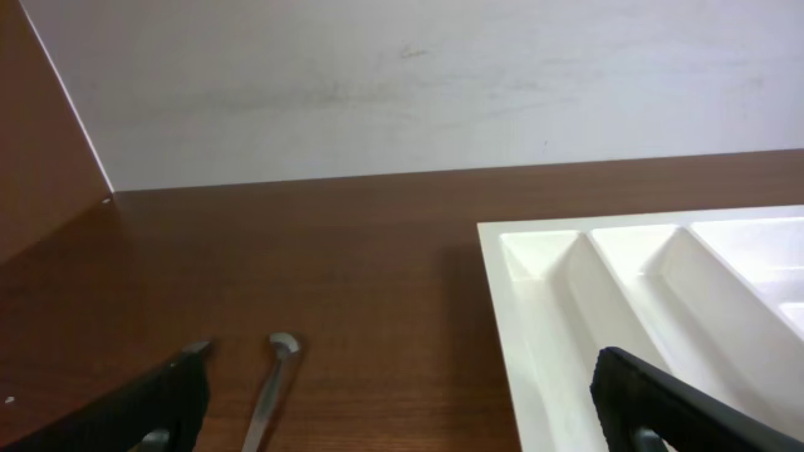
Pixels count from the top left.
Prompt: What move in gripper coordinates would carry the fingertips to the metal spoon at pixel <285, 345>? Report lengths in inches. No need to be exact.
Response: Using the gripper's own axes, the move from the fingertips to the metal spoon at pixel <285, 345> is 4in to the left, 6in down and 7in forward.

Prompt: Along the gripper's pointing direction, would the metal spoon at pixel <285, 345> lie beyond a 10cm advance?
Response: yep

